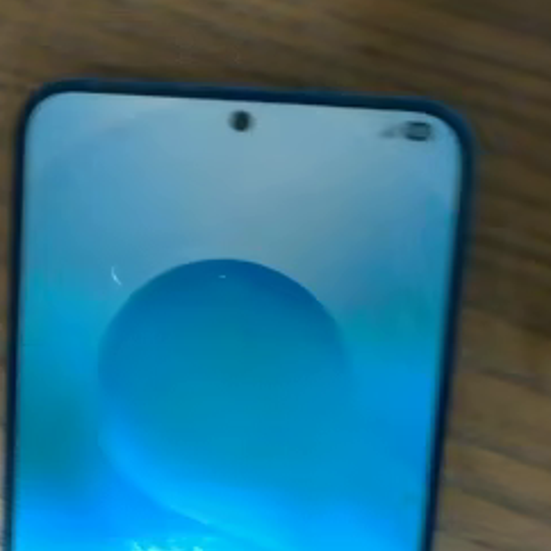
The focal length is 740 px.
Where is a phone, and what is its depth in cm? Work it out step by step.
Location: (240, 217)
Endpoints: (9, 416), (441, 437)
Size in the image = √((441 − 9)² + (437 − 416)²) = 433 px
Physical size ≈ 7.4 cm
Distance = focal length × physical size / size in the image = 740 × 7.4 / 433 = 12.6 cm
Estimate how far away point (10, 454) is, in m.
0.13
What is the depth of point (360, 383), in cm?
12.3
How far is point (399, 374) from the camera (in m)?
0.12
